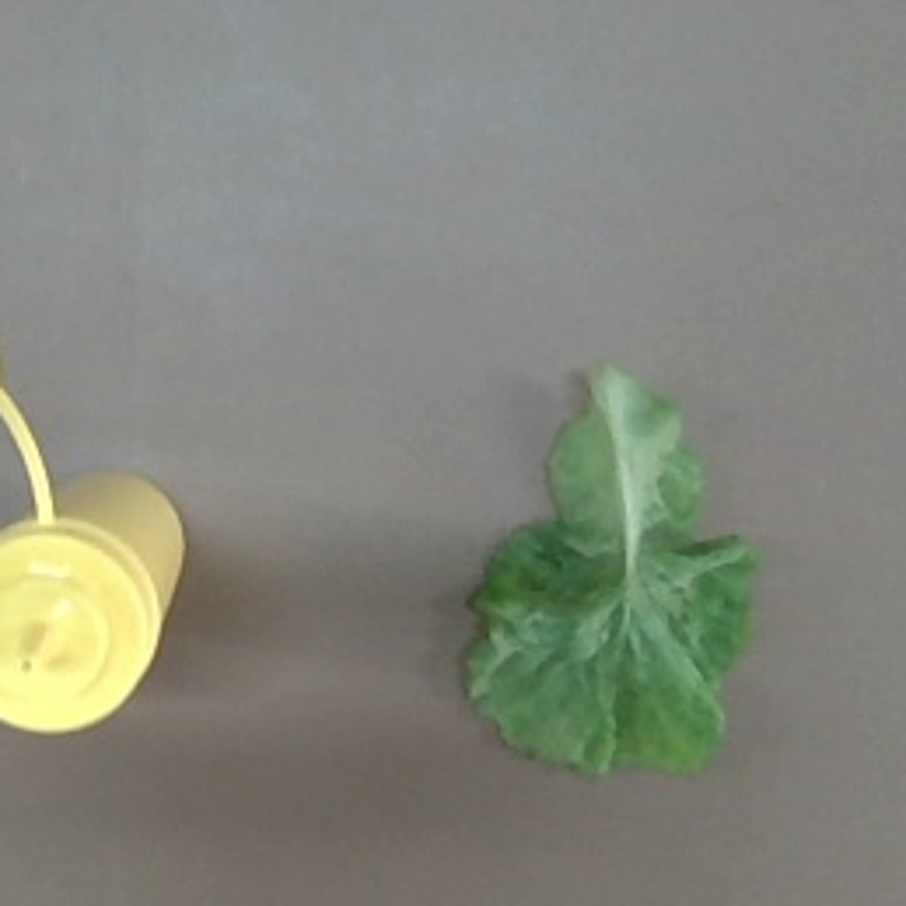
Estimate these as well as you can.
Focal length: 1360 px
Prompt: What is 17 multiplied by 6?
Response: 102

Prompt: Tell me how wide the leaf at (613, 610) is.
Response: 0.108 metres

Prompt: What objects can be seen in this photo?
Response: A green leaf and a yellow container

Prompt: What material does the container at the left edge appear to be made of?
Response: Plastic

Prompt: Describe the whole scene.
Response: A crinkled green leaf with a pale central rib lies on a plain greyish-brown surface. At the left edge, partly cut off, is a yellow cylindrical container with a thin curved yellow piece beside its top. The rest of the surface is empty.

